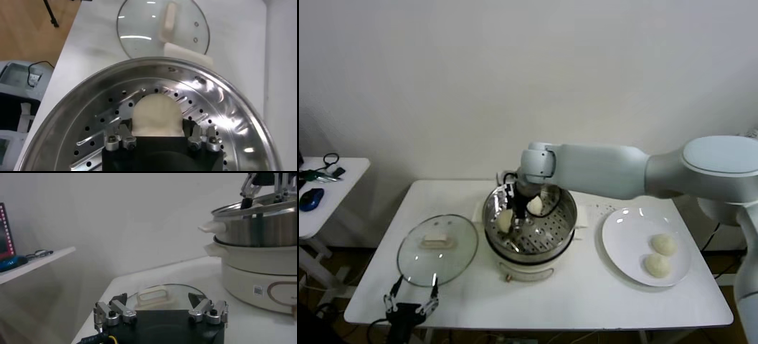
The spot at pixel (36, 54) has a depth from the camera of 1.094 m.
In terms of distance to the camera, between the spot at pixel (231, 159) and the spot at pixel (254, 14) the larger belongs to the spot at pixel (254, 14).
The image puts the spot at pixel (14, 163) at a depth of 0.742 m.
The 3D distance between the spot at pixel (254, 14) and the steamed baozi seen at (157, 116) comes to 0.557 m.
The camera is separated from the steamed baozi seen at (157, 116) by 0.224 m.
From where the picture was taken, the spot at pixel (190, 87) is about 0.255 m away.
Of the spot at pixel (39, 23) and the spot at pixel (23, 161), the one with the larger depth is the spot at pixel (39, 23).
